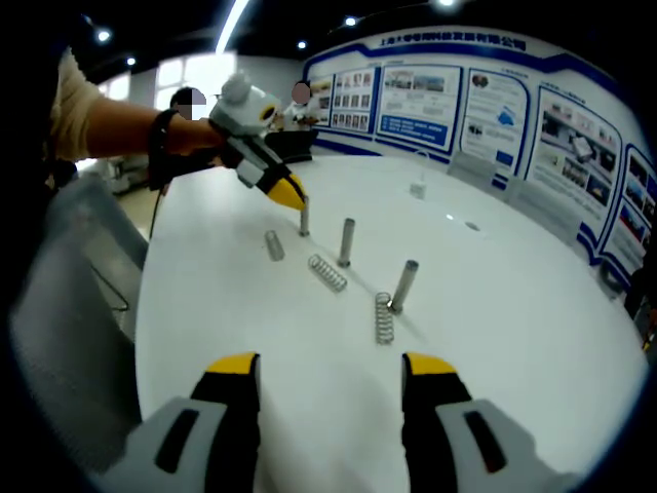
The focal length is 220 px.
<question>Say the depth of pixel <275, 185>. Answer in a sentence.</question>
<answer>The z-distance from the camera to pixel <275, 185> is 242 millimeters.</answer>
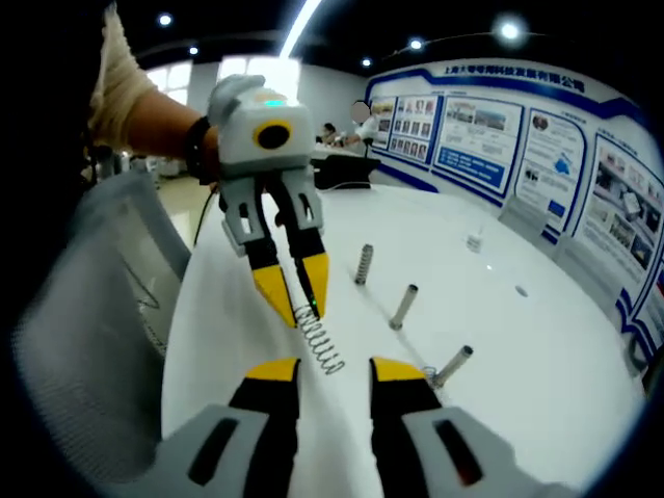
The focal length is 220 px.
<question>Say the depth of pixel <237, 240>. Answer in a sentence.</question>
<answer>The z-distance from the camera to pixel <237, 240> is 148 millimeters.</answer>
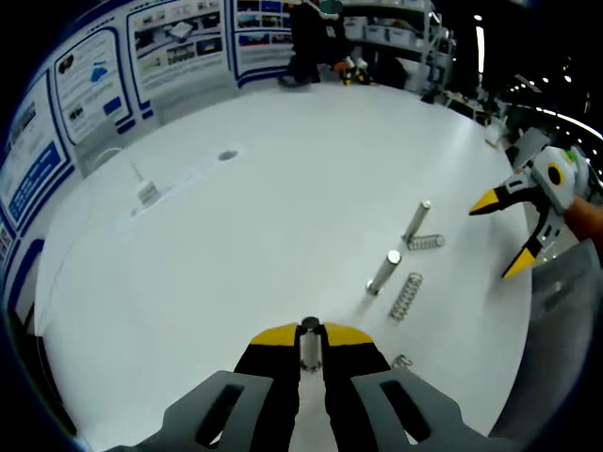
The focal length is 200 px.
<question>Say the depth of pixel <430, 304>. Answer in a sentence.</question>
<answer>The z-distance from the camera to pixel <430, 304> is 167 millimeters.</answer>
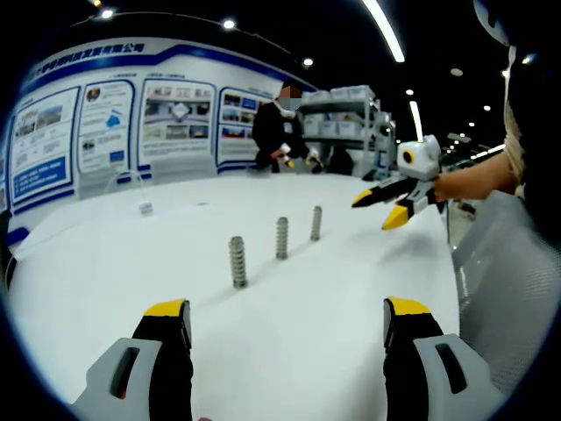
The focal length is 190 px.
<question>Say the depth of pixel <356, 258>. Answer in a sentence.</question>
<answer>The z-distance from the camera to pixel <356, 258> is 258 millimeters.</answer>
